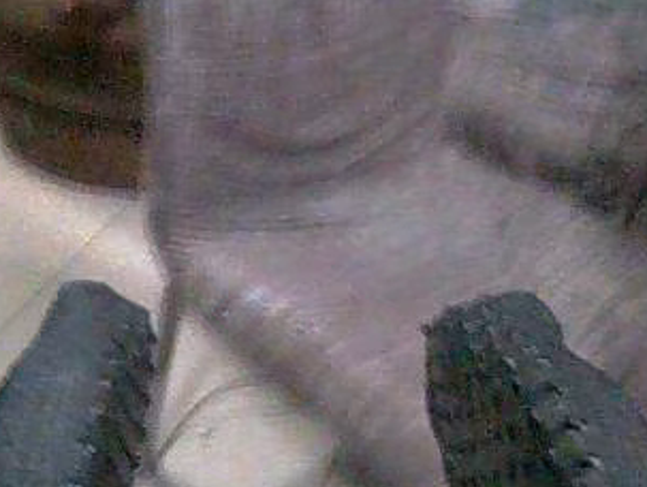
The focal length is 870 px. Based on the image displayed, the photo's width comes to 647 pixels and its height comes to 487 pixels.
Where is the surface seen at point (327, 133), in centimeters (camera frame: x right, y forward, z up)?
(0.2, 87.0, 10.9)

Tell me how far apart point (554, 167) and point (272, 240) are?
1.280ft

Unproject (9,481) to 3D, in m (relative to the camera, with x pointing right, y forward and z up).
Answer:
(-0.023, 0.062, -0.017)

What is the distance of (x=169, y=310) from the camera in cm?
87.2

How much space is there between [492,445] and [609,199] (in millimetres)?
978

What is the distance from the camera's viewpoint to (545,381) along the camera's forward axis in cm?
7.9

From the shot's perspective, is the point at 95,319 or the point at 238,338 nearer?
the point at 95,319

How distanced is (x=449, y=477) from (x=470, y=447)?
0.018m

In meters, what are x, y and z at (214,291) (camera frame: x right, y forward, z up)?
(-0.096, 0.755, -0.042)

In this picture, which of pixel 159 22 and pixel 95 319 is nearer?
pixel 95 319

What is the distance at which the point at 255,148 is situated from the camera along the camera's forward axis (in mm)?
814

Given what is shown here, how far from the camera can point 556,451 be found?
0.073 m

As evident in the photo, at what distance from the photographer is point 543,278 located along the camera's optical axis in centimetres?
78.5

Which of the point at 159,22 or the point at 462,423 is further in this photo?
the point at 159,22

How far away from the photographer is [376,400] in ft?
2.089

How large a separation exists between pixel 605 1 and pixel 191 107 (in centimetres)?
90.5

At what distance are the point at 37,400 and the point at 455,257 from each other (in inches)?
29.39

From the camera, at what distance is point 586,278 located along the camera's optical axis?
2.591 feet

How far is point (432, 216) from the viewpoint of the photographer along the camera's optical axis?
2.828 ft

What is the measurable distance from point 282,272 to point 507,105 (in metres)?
0.448

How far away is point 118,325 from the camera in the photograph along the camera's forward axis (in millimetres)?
87
